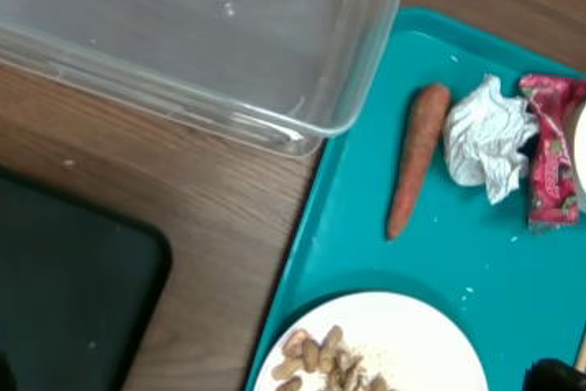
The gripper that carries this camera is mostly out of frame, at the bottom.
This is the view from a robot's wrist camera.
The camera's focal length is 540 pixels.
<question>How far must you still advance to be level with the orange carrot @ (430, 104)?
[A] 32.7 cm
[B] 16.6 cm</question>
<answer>A</answer>
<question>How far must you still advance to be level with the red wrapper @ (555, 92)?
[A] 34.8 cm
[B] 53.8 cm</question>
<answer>A</answer>
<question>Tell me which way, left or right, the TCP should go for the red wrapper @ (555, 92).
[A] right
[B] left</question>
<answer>A</answer>
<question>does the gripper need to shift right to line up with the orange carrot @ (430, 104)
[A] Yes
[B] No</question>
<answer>A</answer>
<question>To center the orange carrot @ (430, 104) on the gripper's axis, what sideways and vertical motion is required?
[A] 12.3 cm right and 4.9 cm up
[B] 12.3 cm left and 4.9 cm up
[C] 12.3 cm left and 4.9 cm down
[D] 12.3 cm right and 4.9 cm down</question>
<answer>D</answer>
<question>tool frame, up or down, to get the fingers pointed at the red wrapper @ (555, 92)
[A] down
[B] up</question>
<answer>A</answer>
